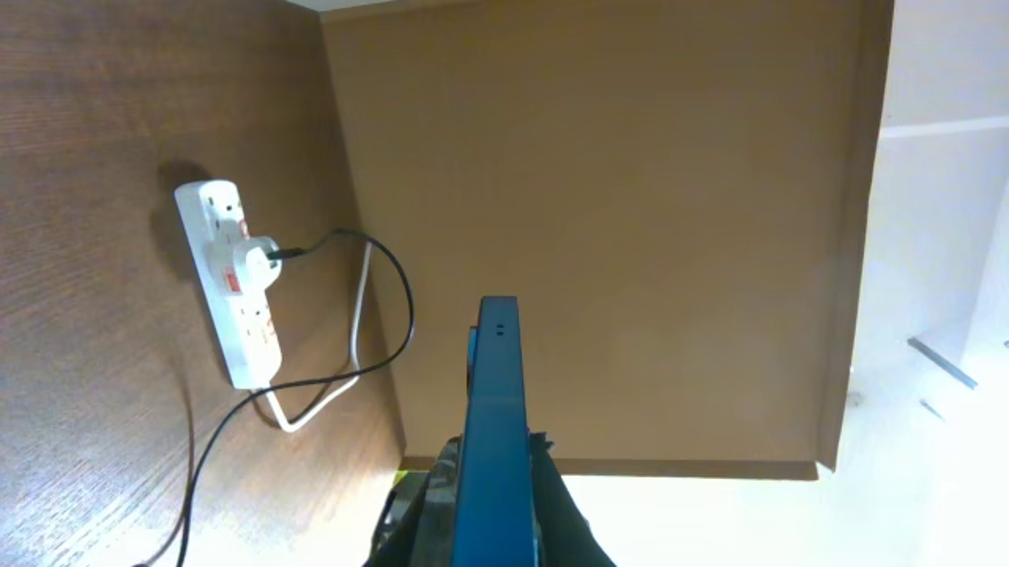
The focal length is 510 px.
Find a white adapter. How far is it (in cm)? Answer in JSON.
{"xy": [237, 270], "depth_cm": 45.1}
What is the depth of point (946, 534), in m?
2.537
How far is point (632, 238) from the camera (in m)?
0.808
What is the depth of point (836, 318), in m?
0.798
